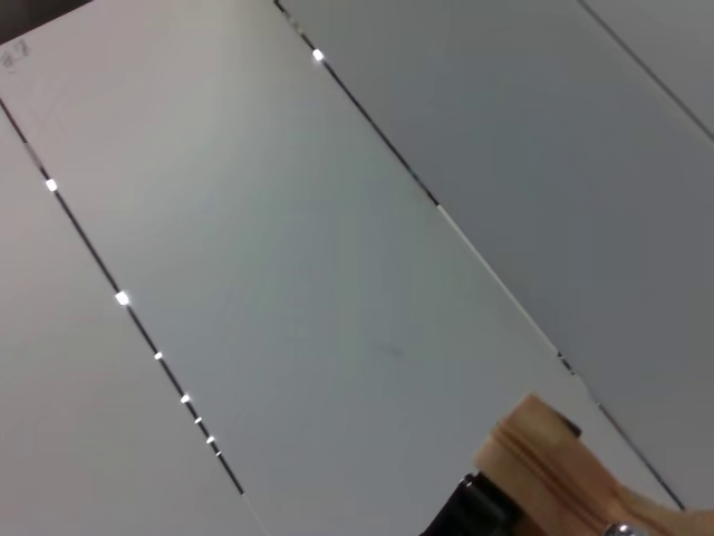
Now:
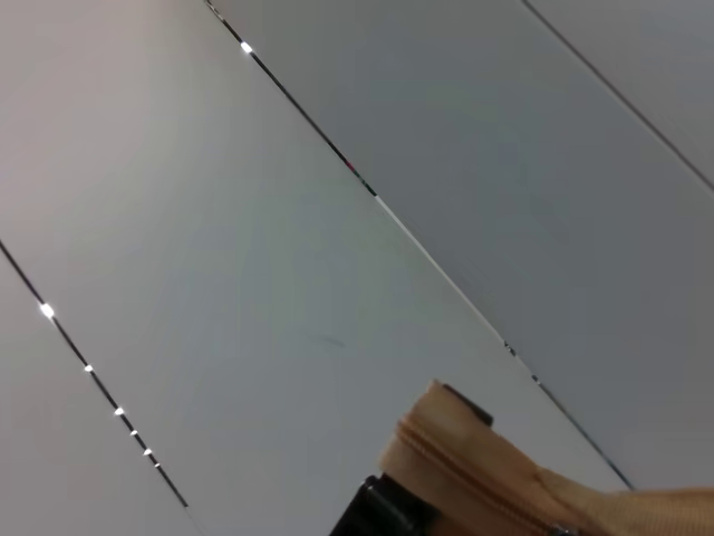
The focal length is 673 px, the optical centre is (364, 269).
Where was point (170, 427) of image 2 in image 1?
[231, 417]
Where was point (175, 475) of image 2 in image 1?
[235, 464]
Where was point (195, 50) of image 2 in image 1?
[270, 58]
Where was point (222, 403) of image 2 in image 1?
[281, 397]
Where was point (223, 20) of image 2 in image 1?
[300, 32]
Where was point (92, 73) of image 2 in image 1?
[173, 76]
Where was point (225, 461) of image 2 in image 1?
[282, 454]
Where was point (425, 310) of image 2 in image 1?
[481, 319]
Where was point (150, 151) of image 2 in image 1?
[223, 153]
